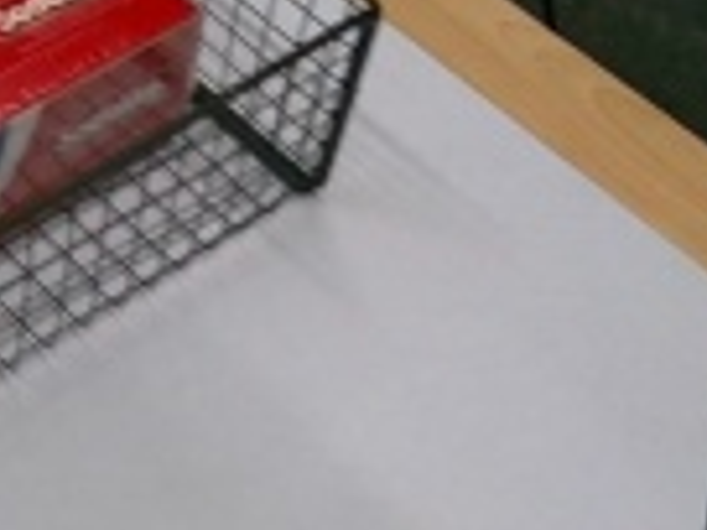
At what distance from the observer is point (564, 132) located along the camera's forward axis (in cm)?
44.9

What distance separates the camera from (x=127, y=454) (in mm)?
308

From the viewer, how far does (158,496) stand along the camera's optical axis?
0.303 m

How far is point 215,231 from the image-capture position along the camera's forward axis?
1.197 feet

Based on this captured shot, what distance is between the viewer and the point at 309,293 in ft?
1.174

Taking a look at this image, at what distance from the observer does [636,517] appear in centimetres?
33.8

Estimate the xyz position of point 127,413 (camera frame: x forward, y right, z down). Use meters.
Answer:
(0.316, -0.065, 0.042)

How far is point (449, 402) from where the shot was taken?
346mm

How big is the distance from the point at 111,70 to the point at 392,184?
0.113 metres

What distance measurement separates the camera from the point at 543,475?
0.338m

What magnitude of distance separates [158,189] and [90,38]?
0.065m

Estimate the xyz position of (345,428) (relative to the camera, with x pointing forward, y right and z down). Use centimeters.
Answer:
(33.1, -0.3, 4.8)

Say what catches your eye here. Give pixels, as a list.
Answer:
- black wire basket [184,174]

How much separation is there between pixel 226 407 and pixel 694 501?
0.138m

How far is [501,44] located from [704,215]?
10.2 cm

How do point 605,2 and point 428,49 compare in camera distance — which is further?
point 605,2

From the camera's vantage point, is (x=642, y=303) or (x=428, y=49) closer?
(x=642, y=303)

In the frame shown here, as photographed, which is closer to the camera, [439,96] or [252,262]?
[252,262]
